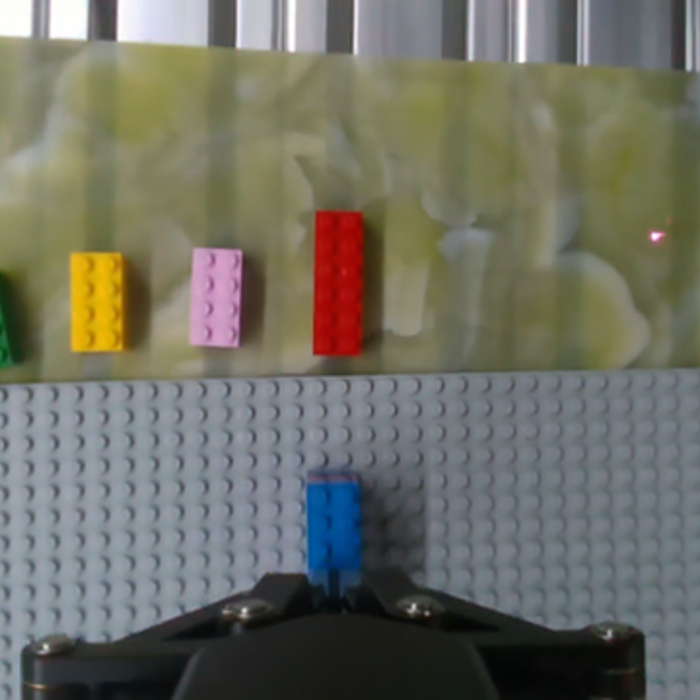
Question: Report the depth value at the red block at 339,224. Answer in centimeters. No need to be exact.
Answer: About 28 centimeters

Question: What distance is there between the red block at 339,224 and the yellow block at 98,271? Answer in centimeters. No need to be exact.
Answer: About 8 centimeters

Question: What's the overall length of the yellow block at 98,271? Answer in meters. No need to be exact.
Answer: About 0.03 meters

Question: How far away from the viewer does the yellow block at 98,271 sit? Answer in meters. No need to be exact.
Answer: About 0.28 meters

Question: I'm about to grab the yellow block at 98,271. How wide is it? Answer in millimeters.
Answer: About 16 millimeters

